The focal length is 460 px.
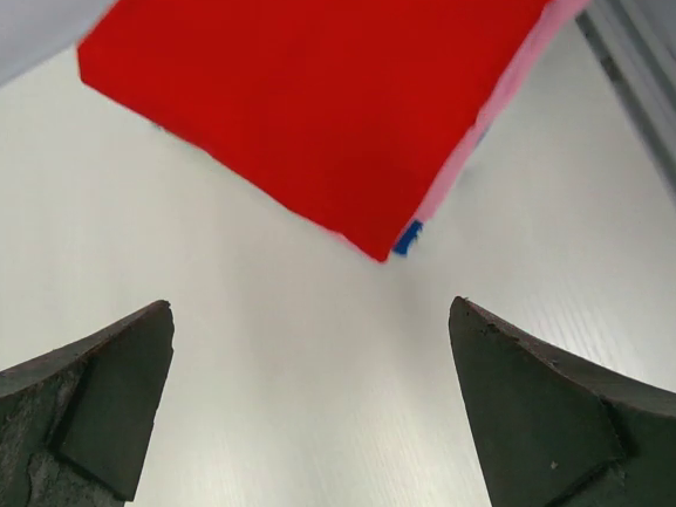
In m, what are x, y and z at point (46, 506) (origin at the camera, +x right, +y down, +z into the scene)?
(-0.050, 0.044, 0.077)

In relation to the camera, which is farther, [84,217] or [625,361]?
[84,217]

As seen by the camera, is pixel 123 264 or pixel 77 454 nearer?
pixel 77 454

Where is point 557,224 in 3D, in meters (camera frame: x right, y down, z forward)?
(0.147, -0.020, 0.311)

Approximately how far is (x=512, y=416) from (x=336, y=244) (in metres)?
0.255

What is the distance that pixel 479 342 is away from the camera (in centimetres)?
12.4

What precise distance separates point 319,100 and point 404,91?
0.164ft

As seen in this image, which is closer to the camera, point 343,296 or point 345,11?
point 345,11

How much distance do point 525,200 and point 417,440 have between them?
17.9 cm

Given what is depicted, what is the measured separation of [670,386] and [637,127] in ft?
0.550

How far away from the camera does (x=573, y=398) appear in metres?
0.080

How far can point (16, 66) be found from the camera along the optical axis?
502mm

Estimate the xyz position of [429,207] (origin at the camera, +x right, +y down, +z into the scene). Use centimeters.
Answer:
(5.6, -2.8, 28.2)

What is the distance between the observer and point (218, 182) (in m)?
0.394

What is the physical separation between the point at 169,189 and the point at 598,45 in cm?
35.9

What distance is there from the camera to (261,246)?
0.370 m

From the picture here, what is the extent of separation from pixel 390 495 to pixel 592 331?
0.554 feet

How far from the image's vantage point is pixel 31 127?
47.9 centimetres

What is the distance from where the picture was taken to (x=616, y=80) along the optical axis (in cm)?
32.0

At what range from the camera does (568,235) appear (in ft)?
1.009

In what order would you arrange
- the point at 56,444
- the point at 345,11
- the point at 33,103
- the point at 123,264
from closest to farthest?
1. the point at 56,444
2. the point at 345,11
3. the point at 123,264
4. the point at 33,103

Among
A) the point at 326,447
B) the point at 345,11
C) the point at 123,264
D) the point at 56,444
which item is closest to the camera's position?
the point at 56,444

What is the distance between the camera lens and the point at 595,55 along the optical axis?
0.327 m
